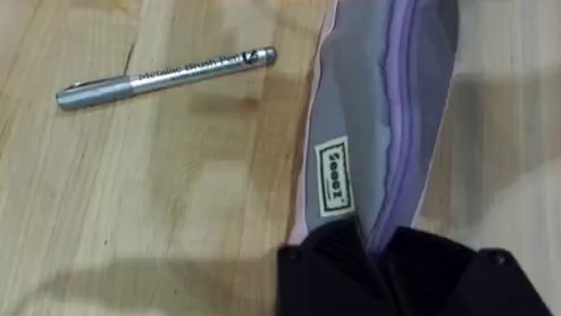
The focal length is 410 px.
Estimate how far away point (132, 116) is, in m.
0.265
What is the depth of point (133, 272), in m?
0.242
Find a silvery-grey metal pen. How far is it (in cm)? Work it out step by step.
Position in the image: (167, 76)
Edge pixels: (56, 100), (277, 58)
Size in the image = sqrt((277 - 56)^2 + (100 - 58)^2) = 225 px
Real size ≈ 14.4 cm
Distance = focal length * real size / size in the image = 410 * 14.4 / 225 = 26.2 cm
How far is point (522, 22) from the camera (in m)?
0.327
